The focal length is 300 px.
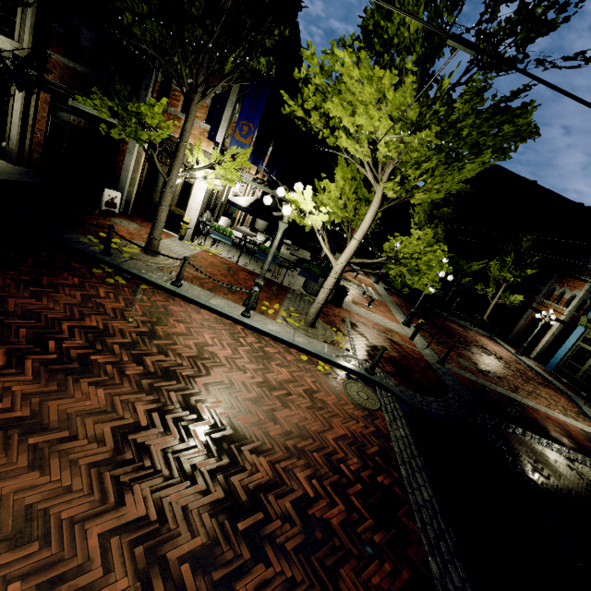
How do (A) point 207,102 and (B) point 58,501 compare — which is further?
(A) point 207,102

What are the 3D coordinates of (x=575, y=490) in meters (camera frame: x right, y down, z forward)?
(6.85, 4.77, 7.22)

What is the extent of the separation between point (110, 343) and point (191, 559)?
357cm

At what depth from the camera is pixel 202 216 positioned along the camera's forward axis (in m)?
12.2

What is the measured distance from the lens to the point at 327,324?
10.1 m

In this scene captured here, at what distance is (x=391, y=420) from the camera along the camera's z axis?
6578 millimetres

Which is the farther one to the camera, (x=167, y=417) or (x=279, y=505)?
(x=167, y=417)

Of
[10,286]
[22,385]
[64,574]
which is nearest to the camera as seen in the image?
[64,574]

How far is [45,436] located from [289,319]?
6.35 m

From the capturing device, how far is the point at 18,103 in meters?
10.9

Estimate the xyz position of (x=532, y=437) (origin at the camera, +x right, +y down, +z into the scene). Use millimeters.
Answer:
(7245, 4336, 9039)

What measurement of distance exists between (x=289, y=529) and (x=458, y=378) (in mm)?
9871

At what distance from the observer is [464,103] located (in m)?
5.48

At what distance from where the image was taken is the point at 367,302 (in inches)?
623

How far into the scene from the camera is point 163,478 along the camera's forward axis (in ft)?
11.3

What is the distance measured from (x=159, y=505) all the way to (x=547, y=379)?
866 inches

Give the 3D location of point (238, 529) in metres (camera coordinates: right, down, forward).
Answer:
(-0.63, 2.61, 3.29)

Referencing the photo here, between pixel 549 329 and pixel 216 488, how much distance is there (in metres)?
27.6

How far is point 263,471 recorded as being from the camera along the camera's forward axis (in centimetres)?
409

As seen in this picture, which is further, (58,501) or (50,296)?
(50,296)

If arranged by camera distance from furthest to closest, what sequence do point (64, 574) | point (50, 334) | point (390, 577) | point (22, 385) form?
point (50, 334)
point (22, 385)
point (390, 577)
point (64, 574)

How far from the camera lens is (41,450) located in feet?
10.5

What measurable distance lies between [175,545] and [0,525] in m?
1.49
